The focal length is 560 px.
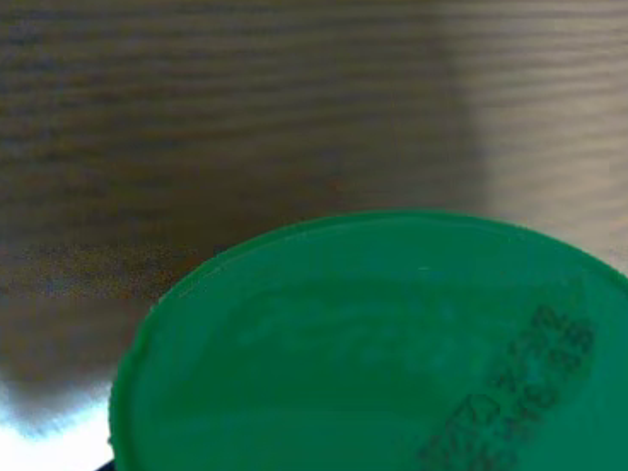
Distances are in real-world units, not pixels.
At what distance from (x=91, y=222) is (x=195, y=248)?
1.8cm

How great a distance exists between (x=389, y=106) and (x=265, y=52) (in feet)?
0.090

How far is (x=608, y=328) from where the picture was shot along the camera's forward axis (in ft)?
0.223

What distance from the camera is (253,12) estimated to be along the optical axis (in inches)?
4.14

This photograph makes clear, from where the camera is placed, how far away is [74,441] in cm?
10.9

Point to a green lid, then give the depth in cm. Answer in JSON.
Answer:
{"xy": [408, 396], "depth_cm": 6.4}

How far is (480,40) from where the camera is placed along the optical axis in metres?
0.119

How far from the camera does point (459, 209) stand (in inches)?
4.91

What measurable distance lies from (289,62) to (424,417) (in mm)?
73

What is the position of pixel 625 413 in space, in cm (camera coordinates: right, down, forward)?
(3.7, 2.1, 6.0)

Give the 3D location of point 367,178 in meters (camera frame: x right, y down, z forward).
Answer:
(0.012, -0.012, 0.117)

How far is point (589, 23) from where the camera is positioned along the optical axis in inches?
4.98

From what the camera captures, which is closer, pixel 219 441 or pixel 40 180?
pixel 219 441

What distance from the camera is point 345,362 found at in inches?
2.68

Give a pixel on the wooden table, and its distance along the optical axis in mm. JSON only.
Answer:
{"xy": [186, 82], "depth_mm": 104}

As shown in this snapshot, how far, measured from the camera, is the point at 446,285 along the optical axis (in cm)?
7.3

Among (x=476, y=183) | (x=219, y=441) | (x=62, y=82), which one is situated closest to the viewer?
(x=219, y=441)

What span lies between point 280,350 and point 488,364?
2.6 centimetres

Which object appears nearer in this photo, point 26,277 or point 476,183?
point 26,277
